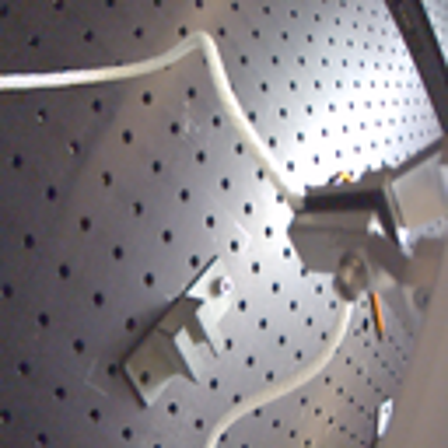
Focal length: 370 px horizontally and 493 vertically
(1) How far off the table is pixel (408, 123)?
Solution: It's 0.000 m up.
